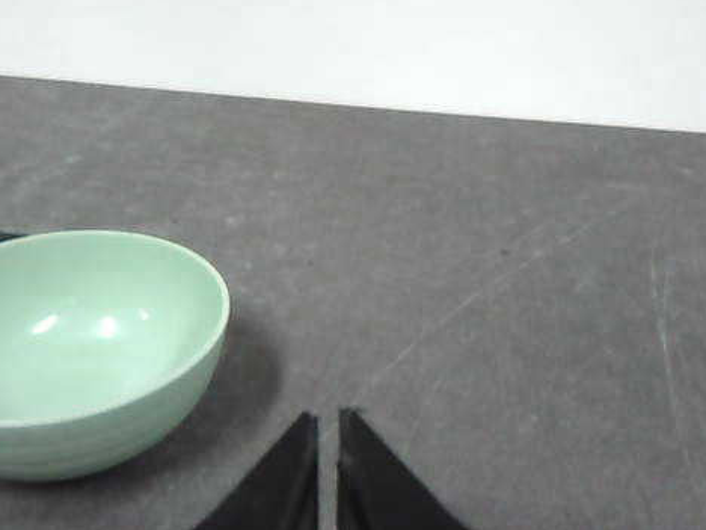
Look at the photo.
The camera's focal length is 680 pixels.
<question>How much more distant from the viewpoint is pixel <595, 88> than pixel <340, 382>, in centimeters? Number only.</question>
<answer>35.2</answer>
<question>Point to the green bowl.</question>
<answer><49, 349></answer>
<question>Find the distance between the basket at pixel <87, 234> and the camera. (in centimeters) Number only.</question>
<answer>Not visible.</answer>
